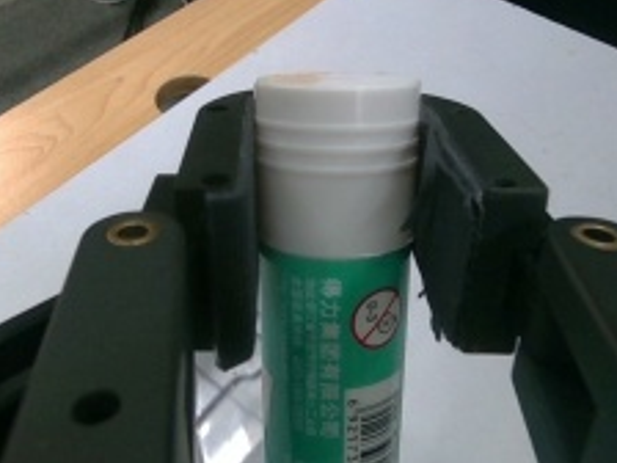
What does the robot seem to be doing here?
It seems to be gripping a glue stick or similar tube by its cap.
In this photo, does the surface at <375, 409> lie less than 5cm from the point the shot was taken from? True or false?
False
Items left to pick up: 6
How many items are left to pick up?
6 items
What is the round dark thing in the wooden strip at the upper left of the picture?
It looks like a round hole in the wood.
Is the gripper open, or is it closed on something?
The gripper is closed on something held between its two fingers.
